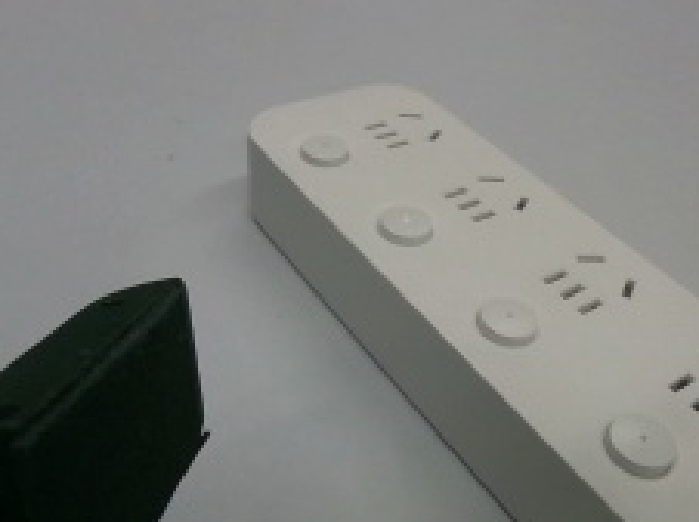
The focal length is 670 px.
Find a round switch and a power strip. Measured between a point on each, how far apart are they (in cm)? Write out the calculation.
Round switch: pixel (638, 446), depth: about 13.7 cm
Power strip: pixel (567, 366), depth: about 15.4 cm
Gap in the image plane: about 2.0 cm
Depth gap = 15.4 - 13.7 = 1.7 cm
Total distance = sqrt(gap in the image plane^2 + depth gap^2) = sqrt(2.0^2 + 1.7^2) = 2.6 cm
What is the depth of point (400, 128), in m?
0.218
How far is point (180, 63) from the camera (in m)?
0.300
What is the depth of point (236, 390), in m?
0.176
